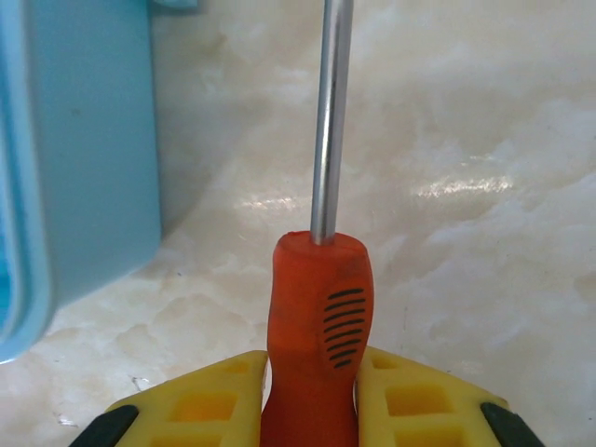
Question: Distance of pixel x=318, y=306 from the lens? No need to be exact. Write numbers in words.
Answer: Sixty-seven millimetres

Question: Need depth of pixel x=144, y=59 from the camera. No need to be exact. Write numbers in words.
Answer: One hundred forty-two millimetres

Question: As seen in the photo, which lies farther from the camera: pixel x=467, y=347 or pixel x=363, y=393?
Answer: Pixel x=467, y=347

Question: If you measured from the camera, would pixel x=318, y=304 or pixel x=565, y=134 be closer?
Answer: Pixel x=318, y=304

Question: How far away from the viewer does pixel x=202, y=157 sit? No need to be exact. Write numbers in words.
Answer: One hundred fifty-one millimetres

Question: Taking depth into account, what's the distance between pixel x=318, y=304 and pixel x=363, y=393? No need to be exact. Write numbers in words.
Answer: Nineteen millimetres

